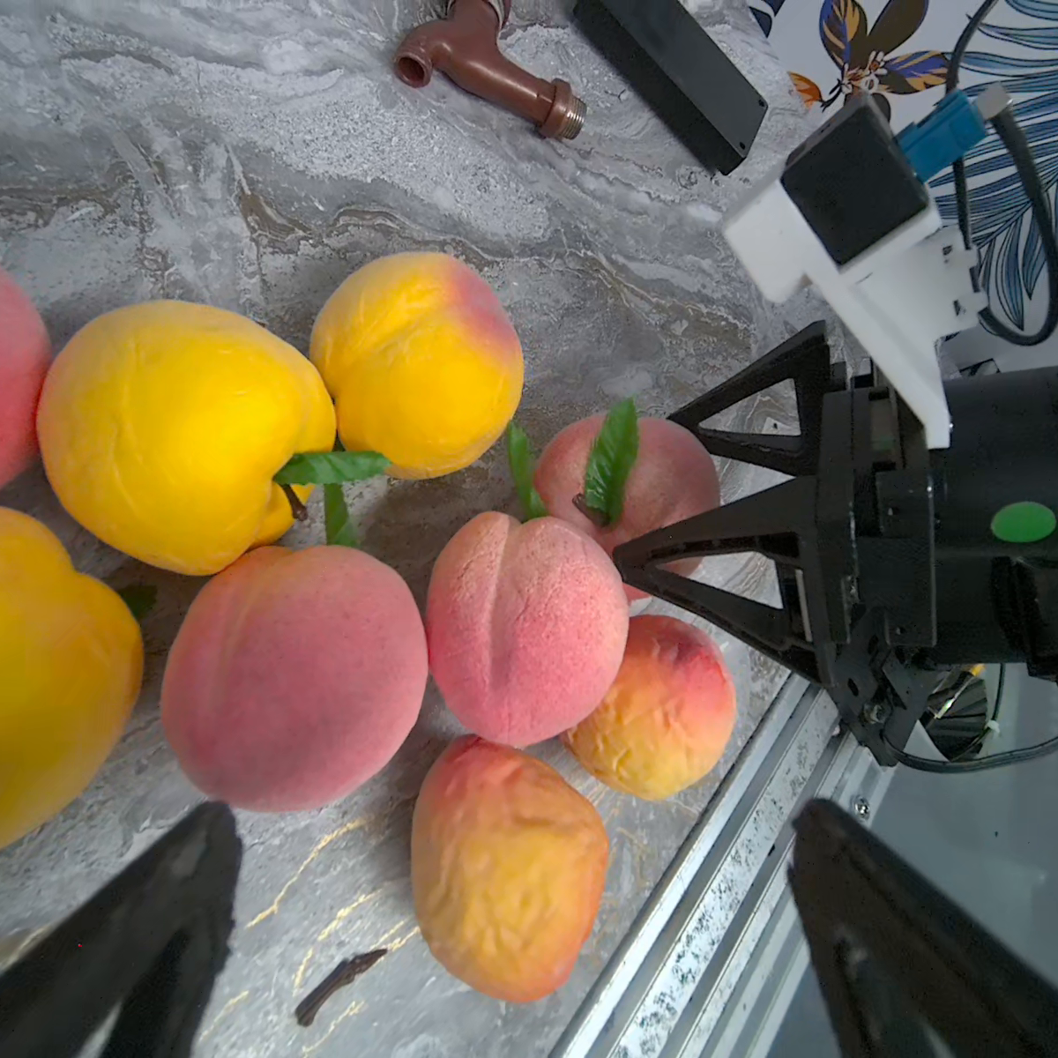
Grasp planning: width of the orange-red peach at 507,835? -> around 0.063 m
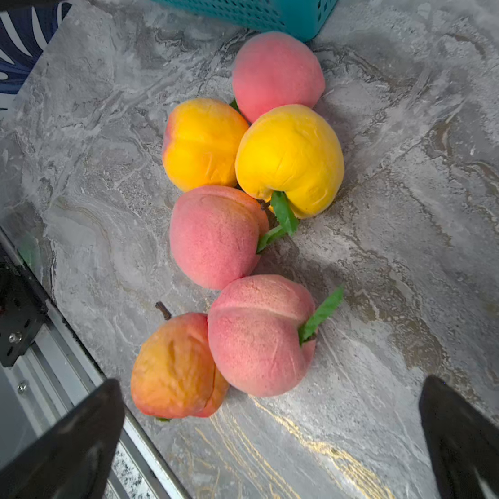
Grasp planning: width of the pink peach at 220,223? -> around 0.067 m
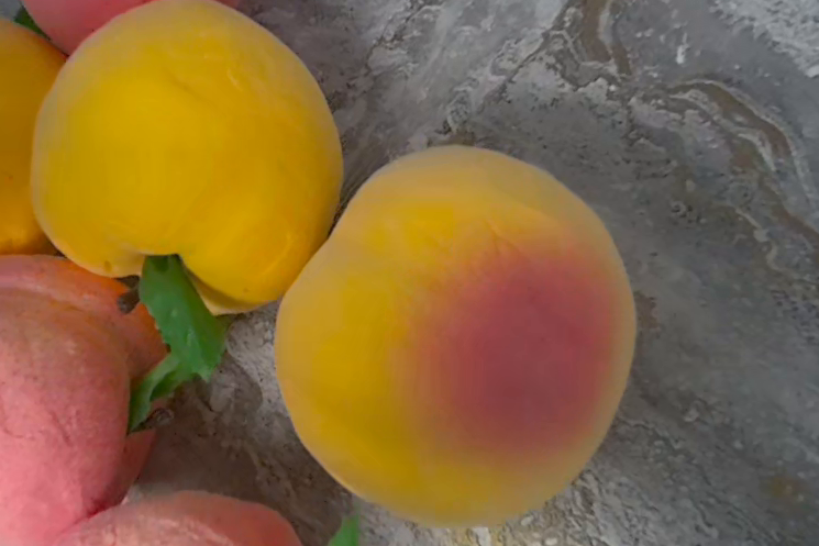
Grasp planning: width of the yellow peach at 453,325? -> around 0.067 m
